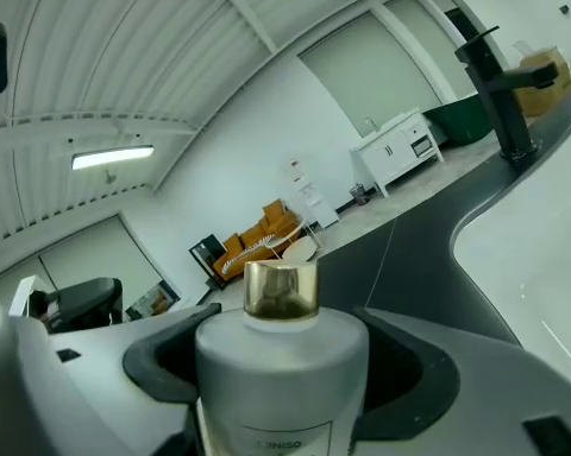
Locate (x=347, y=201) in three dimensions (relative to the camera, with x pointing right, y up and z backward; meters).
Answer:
(1.004, 0.426, -2.769)

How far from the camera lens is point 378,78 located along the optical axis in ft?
6.659

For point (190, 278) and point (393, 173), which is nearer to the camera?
point (393, 173)

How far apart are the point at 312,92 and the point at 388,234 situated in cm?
289.7

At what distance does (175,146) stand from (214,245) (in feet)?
7.140

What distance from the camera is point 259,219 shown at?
331.3cm

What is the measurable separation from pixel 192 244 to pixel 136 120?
112.62 inches

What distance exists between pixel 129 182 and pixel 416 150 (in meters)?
4.904

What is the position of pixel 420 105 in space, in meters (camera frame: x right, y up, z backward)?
(2.092, 1.875, -2.021)

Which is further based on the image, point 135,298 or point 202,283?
point 202,283

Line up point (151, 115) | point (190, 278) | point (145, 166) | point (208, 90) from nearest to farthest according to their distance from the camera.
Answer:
point (151, 115)
point (208, 90)
point (145, 166)
point (190, 278)

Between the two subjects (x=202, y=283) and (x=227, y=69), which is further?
(x=202, y=283)

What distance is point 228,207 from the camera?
336.8 centimetres

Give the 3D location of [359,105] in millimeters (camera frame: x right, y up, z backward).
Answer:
(1123, 1840, -2241)

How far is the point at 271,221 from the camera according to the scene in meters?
3.109

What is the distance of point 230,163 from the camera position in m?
3.023

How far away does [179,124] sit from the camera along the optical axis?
243.1 centimetres

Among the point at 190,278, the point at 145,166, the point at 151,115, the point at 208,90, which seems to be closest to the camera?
the point at 151,115

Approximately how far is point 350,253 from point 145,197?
4.516 meters

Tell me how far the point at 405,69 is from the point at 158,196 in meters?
5.455

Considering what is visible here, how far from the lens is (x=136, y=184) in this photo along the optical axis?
3108 millimetres

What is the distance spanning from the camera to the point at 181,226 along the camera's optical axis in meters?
3.800

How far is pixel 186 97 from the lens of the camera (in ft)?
6.787
